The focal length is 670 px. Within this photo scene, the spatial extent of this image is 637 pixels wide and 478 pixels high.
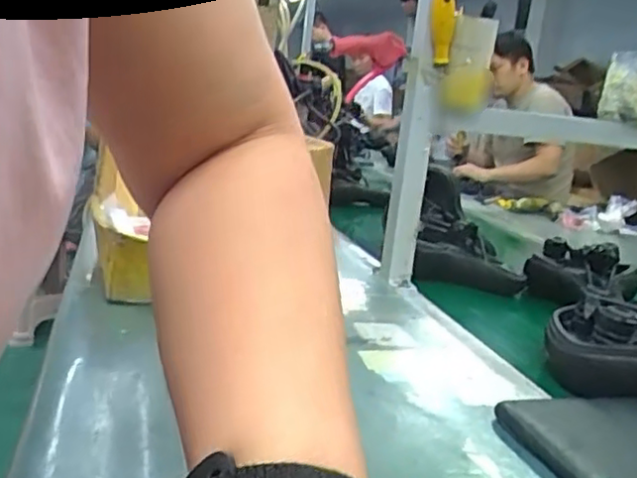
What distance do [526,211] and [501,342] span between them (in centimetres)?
83.3

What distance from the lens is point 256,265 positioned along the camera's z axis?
25.6 cm

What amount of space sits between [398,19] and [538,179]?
28.39 inches

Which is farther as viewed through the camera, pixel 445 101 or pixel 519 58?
pixel 519 58

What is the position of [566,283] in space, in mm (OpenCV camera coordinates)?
(387, 69, 1063)

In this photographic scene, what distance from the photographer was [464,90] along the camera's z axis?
37.73 inches

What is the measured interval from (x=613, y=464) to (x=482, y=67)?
549 millimetres

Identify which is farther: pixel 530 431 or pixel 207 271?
pixel 530 431

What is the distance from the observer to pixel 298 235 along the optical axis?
0.270 meters

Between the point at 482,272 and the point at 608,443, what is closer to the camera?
the point at 608,443

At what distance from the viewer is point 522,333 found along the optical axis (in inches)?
40.59

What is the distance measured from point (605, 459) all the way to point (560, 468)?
50 mm

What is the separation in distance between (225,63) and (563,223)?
1.520 metres

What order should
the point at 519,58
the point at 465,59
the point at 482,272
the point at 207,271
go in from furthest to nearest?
the point at 519,58 → the point at 482,272 → the point at 465,59 → the point at 207,271

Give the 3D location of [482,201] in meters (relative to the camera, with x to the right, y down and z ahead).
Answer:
(0.457, -0.103, 1.882)

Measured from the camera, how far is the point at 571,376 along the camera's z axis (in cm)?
77.2

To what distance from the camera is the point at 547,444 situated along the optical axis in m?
0.633

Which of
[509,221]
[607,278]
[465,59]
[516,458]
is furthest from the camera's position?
[509,221]

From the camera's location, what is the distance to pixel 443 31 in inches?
36.48

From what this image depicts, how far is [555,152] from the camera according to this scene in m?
1.971

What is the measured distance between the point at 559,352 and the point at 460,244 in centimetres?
38.2

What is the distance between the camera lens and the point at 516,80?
6.706 feet

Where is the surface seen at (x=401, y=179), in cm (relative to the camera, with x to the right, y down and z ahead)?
(12.5, -9.1, 101.8)
